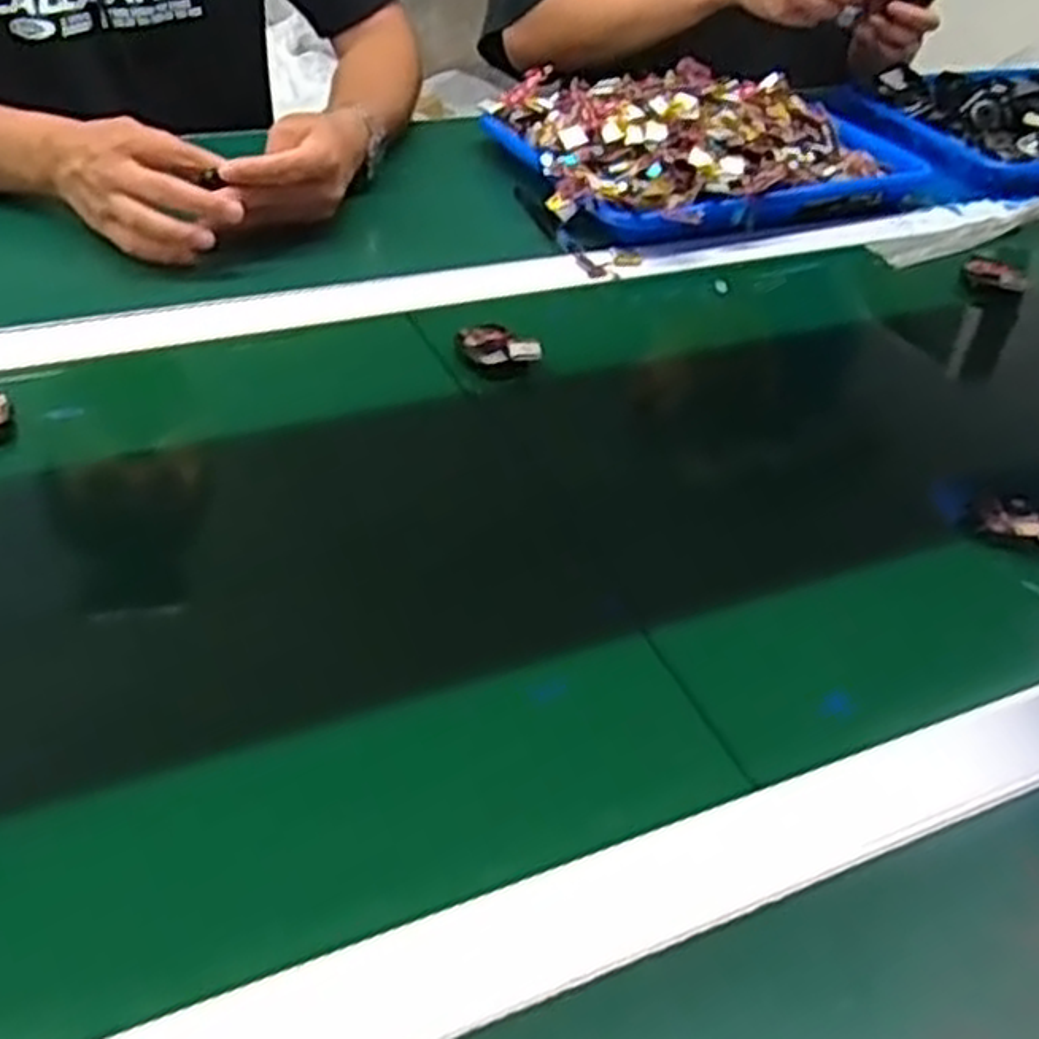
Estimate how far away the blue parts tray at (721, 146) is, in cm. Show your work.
Edges: (485, 117), (939, 195)
Actual size ≈ 39.0 cm
Apparent size = √((939 - 485)² + (195 - 117)²) = 461 px
Focal length ≈ 1130 px
Distance from the camera = focal length · actual size / apparent size = 1130 · 39.0 / 461 = 95.6 cm
